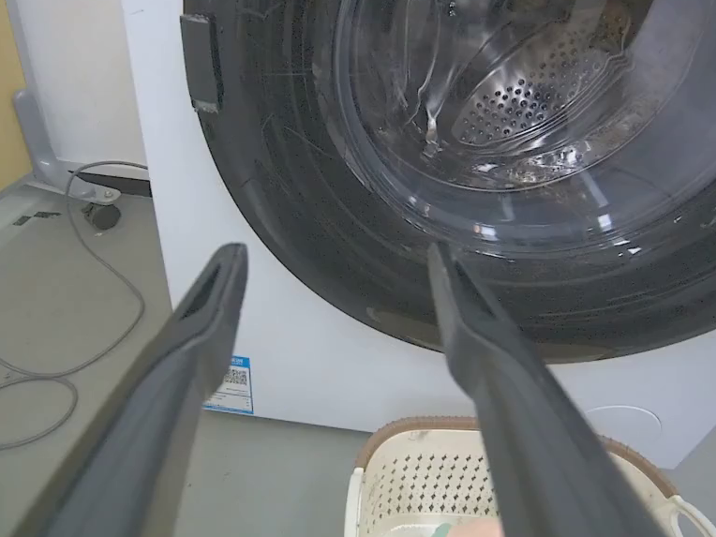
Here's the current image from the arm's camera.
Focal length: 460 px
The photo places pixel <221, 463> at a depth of 57 cm.
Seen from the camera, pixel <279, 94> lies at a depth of 32 cm.
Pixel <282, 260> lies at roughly 39 cm from the camera.
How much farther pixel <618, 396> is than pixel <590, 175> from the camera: 10 cm.
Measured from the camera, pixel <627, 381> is 48 cm away.
